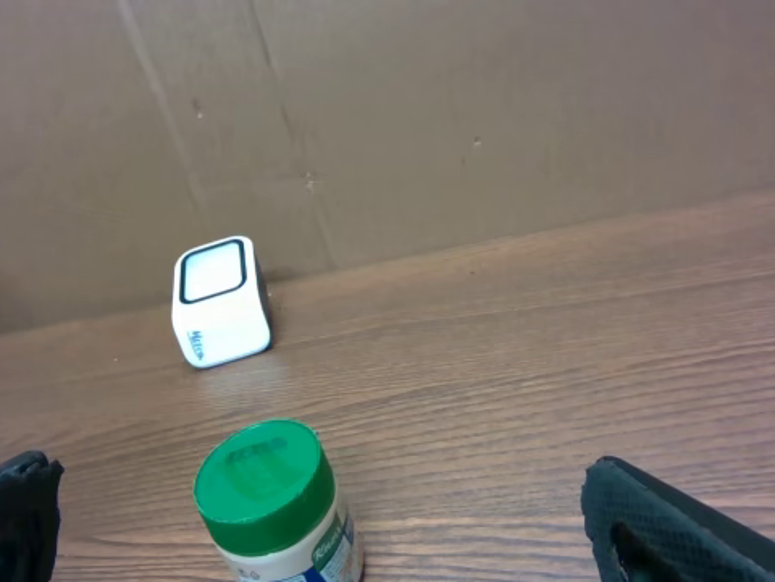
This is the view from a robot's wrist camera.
Prompt: How far are you from the jar @ (268,500)? Measure from the fingertips. Report lengths in inches. Just the number.
Response: 6.0

